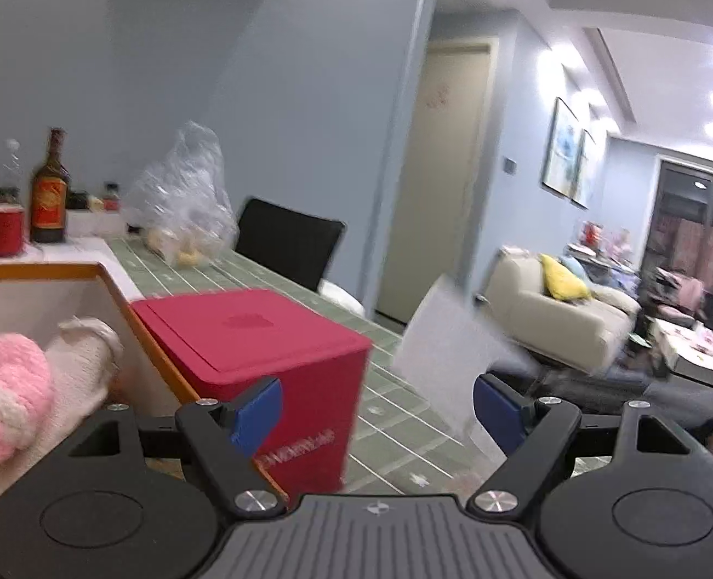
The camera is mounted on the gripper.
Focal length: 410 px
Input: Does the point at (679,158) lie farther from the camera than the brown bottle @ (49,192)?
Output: Yep
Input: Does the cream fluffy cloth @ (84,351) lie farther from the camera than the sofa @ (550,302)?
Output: Nope
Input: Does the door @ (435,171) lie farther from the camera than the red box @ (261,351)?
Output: Yep
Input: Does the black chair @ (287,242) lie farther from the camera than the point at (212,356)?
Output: Yep
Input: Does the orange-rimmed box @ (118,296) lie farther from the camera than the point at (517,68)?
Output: Nope
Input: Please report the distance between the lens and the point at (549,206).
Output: 3263mm
